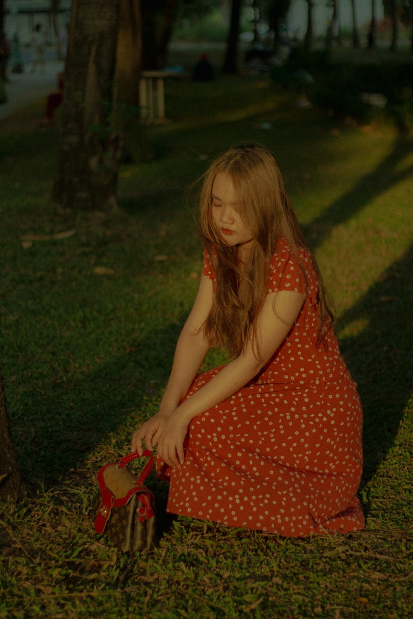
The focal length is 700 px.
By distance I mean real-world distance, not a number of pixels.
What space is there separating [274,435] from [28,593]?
912 mm

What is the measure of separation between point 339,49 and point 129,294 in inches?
1876

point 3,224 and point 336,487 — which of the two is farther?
point 3,224

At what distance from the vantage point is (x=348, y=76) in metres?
16.9

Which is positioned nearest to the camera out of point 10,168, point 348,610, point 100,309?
point 348,610

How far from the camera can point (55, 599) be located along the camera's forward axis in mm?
2061

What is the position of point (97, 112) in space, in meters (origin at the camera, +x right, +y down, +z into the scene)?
(-1.05, -1.89, 6.75)

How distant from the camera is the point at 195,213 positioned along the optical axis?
275 cm

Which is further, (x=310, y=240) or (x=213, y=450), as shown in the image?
(x=310, y=240)

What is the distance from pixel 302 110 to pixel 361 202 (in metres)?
8.89

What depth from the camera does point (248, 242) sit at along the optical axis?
244 centimetres

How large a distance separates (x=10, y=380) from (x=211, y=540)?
1.75 meters

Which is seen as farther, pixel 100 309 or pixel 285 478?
pixel 100 309

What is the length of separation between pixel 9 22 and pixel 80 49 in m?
60.3

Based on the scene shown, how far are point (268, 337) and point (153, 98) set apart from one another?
43.0 ft

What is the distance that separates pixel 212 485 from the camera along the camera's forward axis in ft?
7.66

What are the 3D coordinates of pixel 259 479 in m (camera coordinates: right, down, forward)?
(0.18, 0.56, 2.33)

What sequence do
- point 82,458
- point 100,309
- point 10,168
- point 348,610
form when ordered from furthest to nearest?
point 10,168, point 100,309, point 82,458, point 348,610

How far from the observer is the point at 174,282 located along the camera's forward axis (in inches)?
212

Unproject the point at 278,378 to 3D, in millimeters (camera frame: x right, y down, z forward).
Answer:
(256, 243, 2486)

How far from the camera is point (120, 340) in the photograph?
169 inches

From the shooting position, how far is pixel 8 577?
2.13m

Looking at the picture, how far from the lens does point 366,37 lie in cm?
6531
